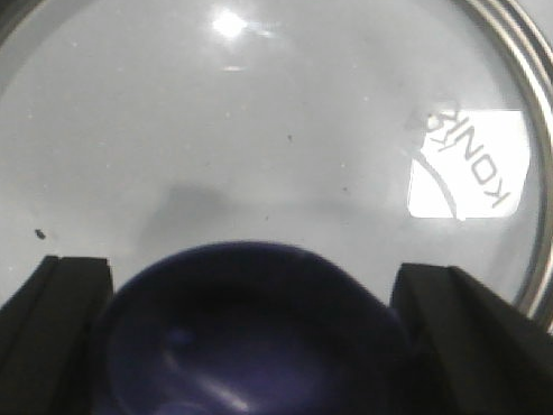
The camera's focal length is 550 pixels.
* **estimated depth of the purple-blue knob seen at column 250, row 359:** 95 mm
* **depth reading for point column 91, row 320:** 93 mm
* **depth of point column 469, row 208:** 157 mm
* **camera range to point column 275, row 273:** 92 mm
* **distance camera to point column 401, row 155:** 150 mm
* **point column 195, row 46 camera depth:** 136 mm
* **range the purple-blue knob seen at column 250, row 359 to point column 469, row 208:** 89 mm
